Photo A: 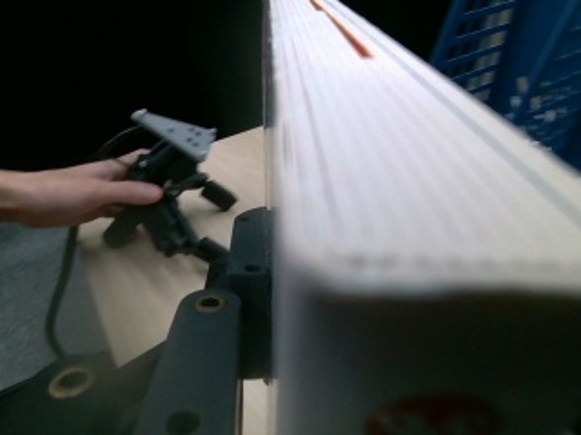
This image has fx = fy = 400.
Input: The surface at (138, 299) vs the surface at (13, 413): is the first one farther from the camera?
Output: yep
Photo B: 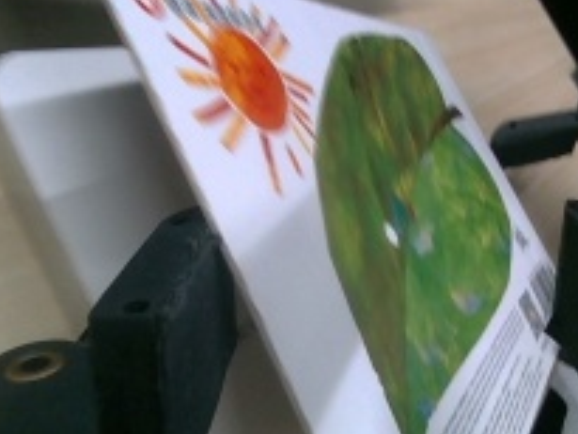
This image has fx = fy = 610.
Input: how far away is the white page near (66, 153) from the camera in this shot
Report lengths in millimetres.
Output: 133
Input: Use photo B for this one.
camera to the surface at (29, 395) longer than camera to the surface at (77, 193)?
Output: nope
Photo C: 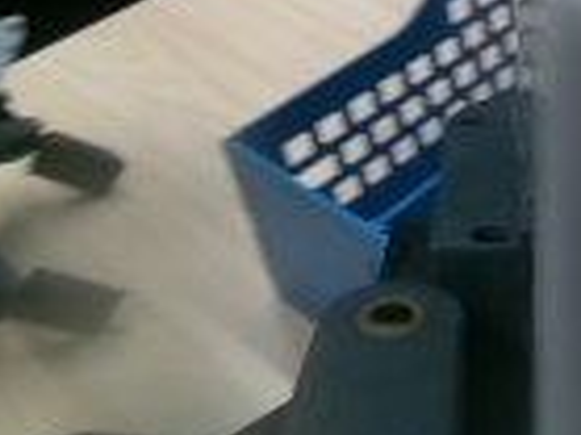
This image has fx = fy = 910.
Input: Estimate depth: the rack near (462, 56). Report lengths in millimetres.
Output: 425
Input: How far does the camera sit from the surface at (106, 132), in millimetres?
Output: 559
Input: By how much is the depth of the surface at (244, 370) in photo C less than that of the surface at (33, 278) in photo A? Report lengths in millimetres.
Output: 954
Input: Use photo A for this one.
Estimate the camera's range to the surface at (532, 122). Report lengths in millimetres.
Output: 327
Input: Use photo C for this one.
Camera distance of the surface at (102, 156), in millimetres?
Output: 497
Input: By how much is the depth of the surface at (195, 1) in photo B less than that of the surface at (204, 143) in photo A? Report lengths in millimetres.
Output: 244
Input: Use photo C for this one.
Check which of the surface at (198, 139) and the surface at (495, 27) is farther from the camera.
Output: surface at (198, 139)
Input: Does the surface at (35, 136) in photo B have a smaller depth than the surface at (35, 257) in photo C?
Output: yep
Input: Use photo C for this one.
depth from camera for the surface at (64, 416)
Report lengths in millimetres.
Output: 405
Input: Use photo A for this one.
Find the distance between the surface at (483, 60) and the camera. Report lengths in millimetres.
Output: 392
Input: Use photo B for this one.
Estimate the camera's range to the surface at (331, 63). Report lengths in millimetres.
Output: 161
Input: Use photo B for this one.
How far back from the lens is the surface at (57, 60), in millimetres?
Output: 140
